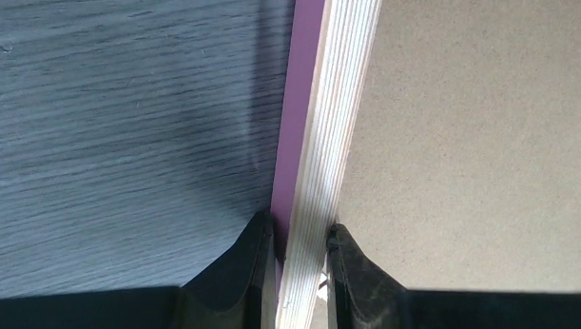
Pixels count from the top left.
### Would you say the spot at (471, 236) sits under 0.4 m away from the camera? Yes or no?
yes

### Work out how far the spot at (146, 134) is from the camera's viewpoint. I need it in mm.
~121 mm

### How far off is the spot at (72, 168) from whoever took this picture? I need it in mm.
~119 mm

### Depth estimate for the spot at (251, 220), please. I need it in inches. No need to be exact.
~6 in

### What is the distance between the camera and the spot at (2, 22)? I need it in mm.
~97 mm

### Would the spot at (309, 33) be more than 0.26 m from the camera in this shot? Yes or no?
no

